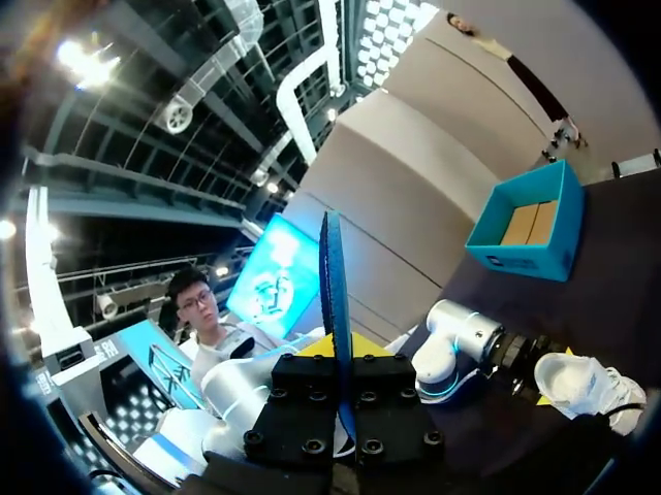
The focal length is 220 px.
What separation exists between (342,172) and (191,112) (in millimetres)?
5985

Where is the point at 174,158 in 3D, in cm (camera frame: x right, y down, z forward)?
(-514.5, -288.0, 456.7)

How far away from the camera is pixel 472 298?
2.196ft

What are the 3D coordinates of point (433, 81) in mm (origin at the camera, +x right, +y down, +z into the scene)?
(861, -1678, 1496)

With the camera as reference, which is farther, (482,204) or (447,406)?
(482,204)

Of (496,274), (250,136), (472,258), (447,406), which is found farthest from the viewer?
(250,136)

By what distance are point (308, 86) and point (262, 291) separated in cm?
754.8

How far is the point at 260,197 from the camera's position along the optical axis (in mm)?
8248

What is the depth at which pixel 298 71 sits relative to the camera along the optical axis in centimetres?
448.0

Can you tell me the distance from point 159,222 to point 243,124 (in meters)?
4.23

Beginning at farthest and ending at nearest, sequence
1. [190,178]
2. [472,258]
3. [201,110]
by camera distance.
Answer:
[190,178] > [201,110] > [472,258]

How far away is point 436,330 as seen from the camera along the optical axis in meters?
0.46

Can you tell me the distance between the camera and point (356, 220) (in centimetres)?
191.7

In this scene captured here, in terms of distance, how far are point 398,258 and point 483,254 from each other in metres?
1.38

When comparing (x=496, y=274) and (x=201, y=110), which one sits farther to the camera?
(x=201, y=110)

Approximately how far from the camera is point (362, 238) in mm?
1957

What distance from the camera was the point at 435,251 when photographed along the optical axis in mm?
1855

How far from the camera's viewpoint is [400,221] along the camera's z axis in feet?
5.96

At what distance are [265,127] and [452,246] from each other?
8002mm

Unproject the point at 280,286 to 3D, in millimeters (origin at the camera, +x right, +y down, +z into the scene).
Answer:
(-535, 270, 1741)

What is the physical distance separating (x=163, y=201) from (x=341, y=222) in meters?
6.86

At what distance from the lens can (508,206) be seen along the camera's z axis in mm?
667

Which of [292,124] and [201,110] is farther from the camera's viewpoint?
[292,124]
